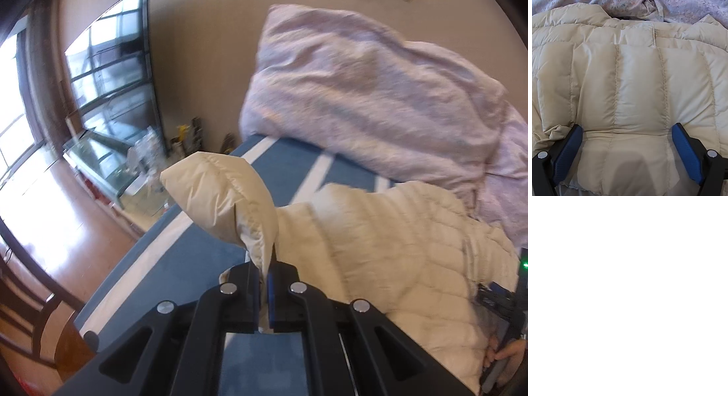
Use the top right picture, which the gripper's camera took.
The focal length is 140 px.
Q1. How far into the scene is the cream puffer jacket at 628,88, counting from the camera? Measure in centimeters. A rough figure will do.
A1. 12cm from the camera.

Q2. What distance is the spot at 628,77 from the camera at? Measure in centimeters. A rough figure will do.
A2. Maybe 13cm.

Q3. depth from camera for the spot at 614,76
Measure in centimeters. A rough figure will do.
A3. Depth: 13cm.

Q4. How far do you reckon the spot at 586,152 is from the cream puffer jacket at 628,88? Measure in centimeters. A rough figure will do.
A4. They're about 6cm apart.

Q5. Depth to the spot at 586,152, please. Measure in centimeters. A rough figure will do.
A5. About 9cm.

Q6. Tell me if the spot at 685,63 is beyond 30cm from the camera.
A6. No.

